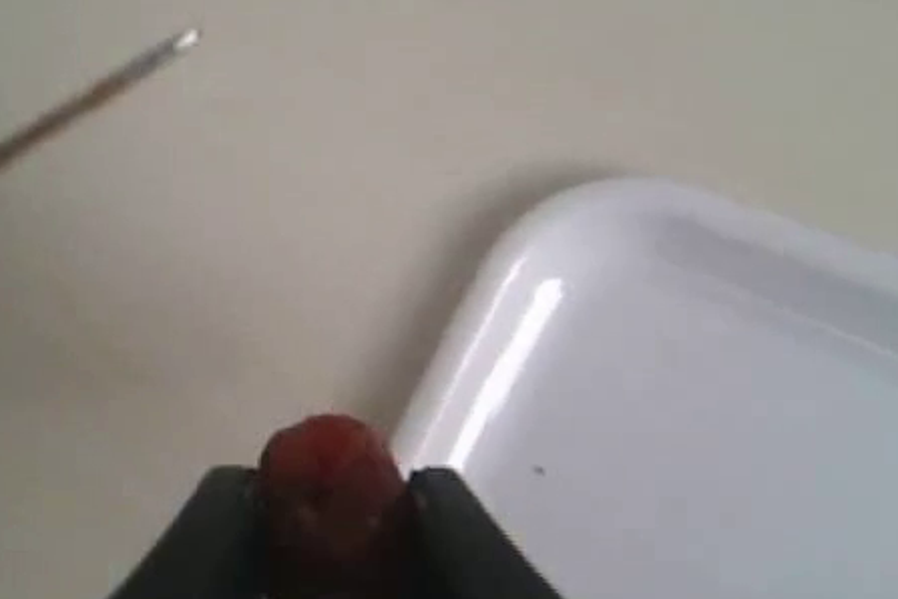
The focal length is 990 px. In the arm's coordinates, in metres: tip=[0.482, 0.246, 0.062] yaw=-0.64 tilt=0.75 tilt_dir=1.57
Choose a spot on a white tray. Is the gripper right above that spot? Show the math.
White tray: at (706, 403)
Spot straight below the gripper: (326, 527)
Gap right in the picture ≈ 0.034 m
Gap up in the picture ≈ 0.021 m
Picture right, in the arm's axes = (cos(yaw), sin(yaw)) = (cos(-0.64), sin(-0.64)) = (0.802, -0.597)
Picture up, in the arm's axes = (-sin(yaw), cos(yaw)) = (0.597, 0.802)
Move = gap right × picture right + gap up × picture up = 0.034 × (0.802, -0.597) + 0.021 × (0.597, 0.802) = (0.040, -0.003) m
New position = tip + move = (0.482, 0.246) + (0.040, -0.003) = (0.522, 0.243) m
Distance to move = √(0.040² + (-0.003)²) = 0.040 m
Lined up (within 0.02 m)? 0.040 ≥ 0.02, so no
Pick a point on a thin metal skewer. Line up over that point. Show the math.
Thin metal skewer: at (1, 153)
Spot straight below the gripper: (326, 527)
Gap right in the picture ≈ -0.160 m
Gap up in the picture ≈ 0.101 m
Picture right, in the arm's axes = (cos(yaw), sin(yaw)) = (cos(-0.64), sin(-0.64)) = (0.802, -0.597)
Picture up, in the arm's axes = (-sin(yaw), cos(yaw)) = (0.597, 0.802)
Move = gap right × picture right + gap up × picture up = -0.160 × (0.802, -0.597) + 0.101 × (0.597, 0.802) = (-0.068, 0.177) m
New position = tip + move = (0.482, 0.246) + (-0.068, 0.177) = (0.414, 0.423) m
Distance to move = √((-0.068)² + 0.177²) = 0.190 m
Lined up before moving (within 0.02 m)? 0.190 ≥ 0.02, so no
